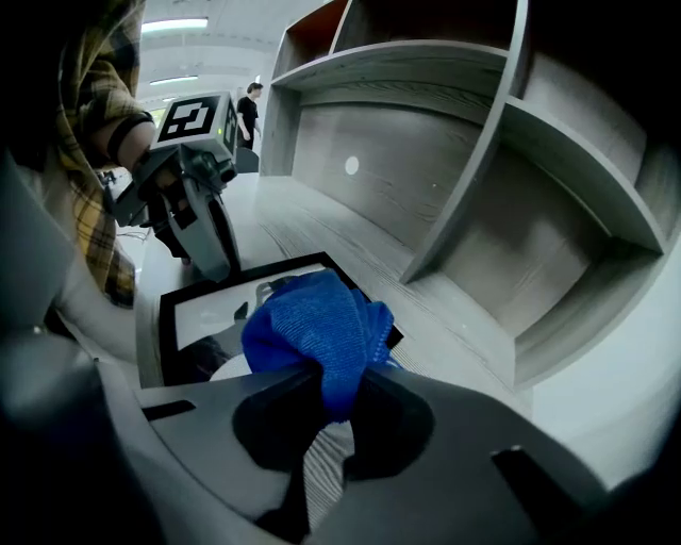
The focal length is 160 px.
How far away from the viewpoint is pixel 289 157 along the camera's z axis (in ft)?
1.79

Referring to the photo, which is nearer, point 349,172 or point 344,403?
point 344,403

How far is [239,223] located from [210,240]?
0.572 ft

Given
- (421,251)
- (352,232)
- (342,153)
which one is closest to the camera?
(421,251)

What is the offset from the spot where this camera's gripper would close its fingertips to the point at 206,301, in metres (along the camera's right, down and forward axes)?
(-0.130, -0.025, 0.029)

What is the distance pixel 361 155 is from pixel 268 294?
405 millimetres

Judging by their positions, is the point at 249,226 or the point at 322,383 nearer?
the point at 322,383

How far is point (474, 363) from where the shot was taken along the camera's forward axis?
6.39 inches

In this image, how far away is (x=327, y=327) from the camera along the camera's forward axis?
0.09 metres

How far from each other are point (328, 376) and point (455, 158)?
368 mm

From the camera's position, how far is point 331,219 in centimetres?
35.4

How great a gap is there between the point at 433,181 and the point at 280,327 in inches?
13.81

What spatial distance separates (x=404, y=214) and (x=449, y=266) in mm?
149

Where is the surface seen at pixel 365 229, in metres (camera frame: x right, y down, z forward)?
(0.059, -0.105, 0.359)

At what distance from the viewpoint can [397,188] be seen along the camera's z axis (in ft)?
1.06

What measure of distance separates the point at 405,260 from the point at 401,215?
0.371ft

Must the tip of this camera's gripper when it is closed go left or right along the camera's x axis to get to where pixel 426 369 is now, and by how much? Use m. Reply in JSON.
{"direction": "right", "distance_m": 0.101}

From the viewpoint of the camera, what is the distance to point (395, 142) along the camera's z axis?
28.2cm

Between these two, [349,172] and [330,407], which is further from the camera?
[349,172]

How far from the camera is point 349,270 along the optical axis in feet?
0.77

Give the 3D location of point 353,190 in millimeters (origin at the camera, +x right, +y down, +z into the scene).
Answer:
(38, -237, 415)

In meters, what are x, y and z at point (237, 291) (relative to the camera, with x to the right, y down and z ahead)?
(-0.110, 0.018, 0.155)

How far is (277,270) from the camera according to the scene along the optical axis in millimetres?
187

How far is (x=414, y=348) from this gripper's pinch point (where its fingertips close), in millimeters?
115

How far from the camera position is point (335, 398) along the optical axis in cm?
8.0

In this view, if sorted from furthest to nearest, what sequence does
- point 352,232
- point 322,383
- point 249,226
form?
1. point 352,232
2. point 249,226
3. point 322,383

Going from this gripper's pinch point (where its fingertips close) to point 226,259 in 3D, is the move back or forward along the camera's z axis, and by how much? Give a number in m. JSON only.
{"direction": "forward", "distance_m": 0.029}
